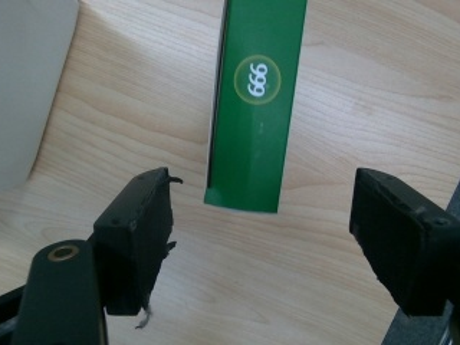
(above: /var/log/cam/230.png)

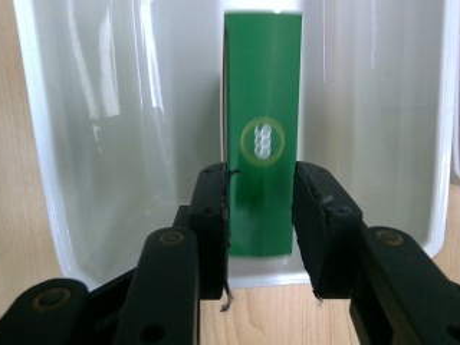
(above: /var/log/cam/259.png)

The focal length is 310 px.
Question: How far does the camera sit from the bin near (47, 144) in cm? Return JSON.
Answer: {"answer_cm": 13.1}

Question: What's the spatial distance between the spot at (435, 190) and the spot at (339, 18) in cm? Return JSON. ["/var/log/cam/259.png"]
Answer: {"answer_cm": 16.0}

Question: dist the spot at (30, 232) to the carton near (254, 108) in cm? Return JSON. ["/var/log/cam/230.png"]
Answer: {"answer_cm": 24.1}

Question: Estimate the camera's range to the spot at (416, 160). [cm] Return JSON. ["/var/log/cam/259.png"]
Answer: {"answer_cm": 14.9}

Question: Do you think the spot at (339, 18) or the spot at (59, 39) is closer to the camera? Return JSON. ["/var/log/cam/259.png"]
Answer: {"answer": "spot at (59, 39)"}

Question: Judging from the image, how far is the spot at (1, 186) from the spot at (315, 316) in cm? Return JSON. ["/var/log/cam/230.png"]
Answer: {"answer_cm": 26.1}

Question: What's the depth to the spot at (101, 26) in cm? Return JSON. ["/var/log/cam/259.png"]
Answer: {"answer_cm": 22.8}

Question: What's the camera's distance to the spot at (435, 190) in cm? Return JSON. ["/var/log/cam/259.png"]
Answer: {"answer_cm": 13.8}

